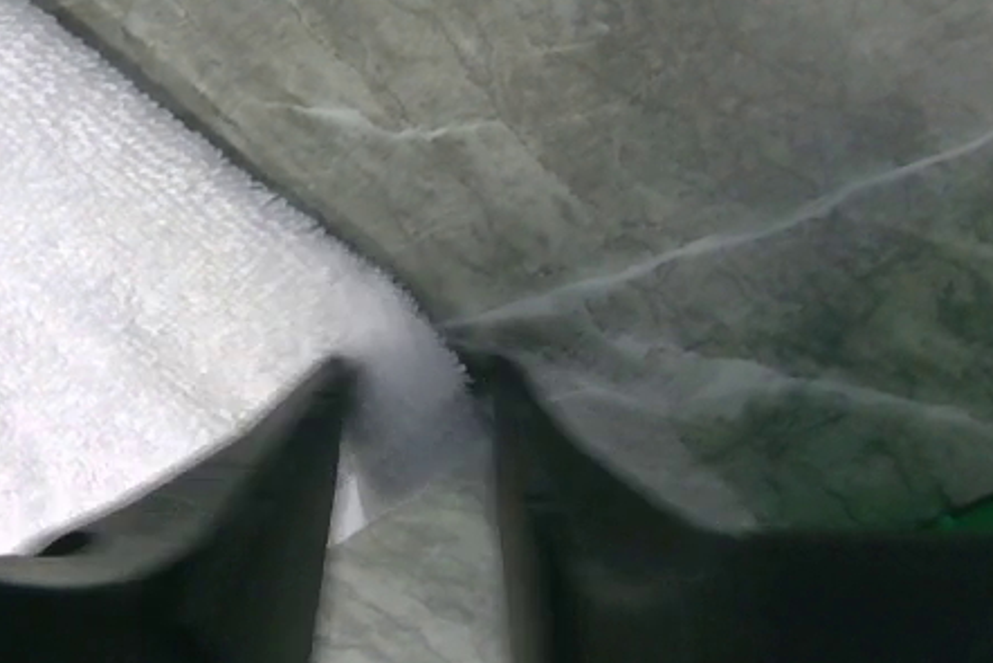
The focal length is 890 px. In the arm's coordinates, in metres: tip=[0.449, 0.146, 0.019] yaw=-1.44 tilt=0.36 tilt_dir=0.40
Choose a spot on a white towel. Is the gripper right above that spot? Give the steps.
White towel: at (3, 295)
Going straight down, the gripper lands at: (417, 370)
Offset right in the picture ≈ -0.070 m
Offset up in the picture ≈ 0.012 m
Picture right, in the arm's axes = (cos(yaw), sin(yaw)) = (cos(-1.44), sin(-1.44)) = (0.130, -0.991)
Picture up, in the arm's axes = (-sin(yaw), cos(yaw)) = (0.991, 0.130)
Move = offset right × picture right + offset up × picture up = -0.070 × (0.130, -0.991) + 0.012 × (0.991, 0.130) = (0.003, 0.071) m
Goal = tip + move = (0.449, 0.146) + (0.003, 0.071) = (0.452, 0.217) m
Distance to move = √(0.003² + 0.071²) = 0.071 m
Lined up (within 0.02 m)? 0.071 ≥ 0.02, so no
